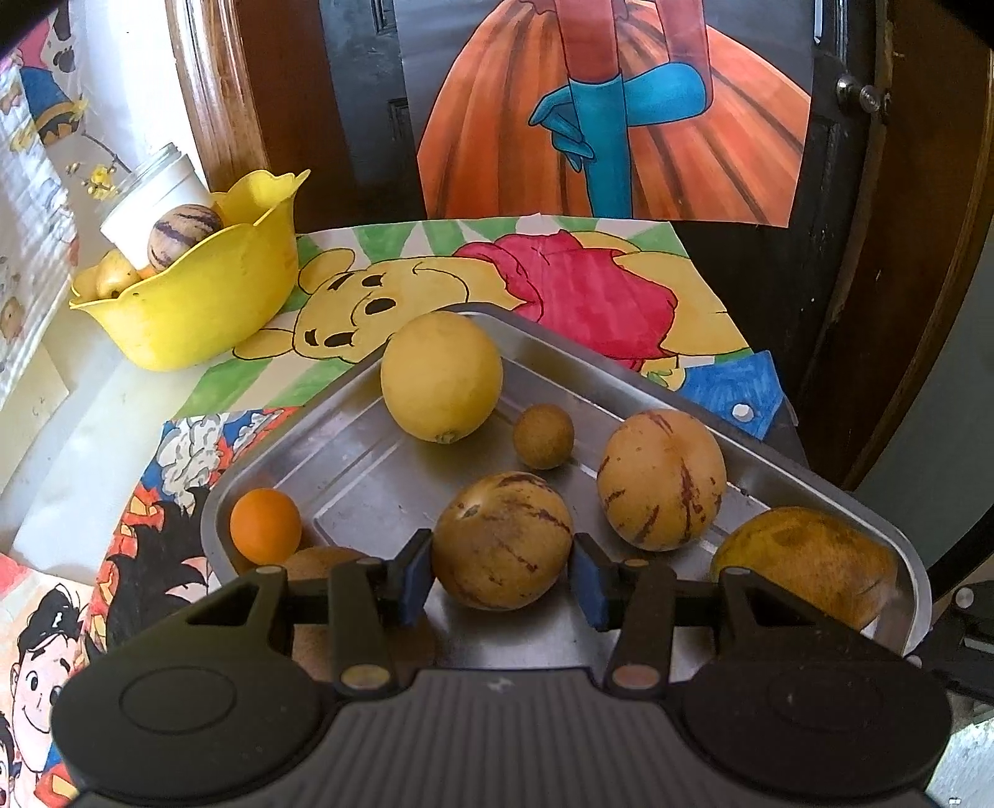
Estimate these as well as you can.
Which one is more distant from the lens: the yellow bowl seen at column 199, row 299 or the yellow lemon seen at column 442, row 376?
The yellow bowl

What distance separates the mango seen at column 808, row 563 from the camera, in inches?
4.4 inches

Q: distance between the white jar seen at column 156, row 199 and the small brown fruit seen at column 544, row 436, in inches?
11.4 inches

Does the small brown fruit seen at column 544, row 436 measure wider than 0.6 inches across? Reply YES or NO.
YES

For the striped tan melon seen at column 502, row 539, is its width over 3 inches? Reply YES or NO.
NO

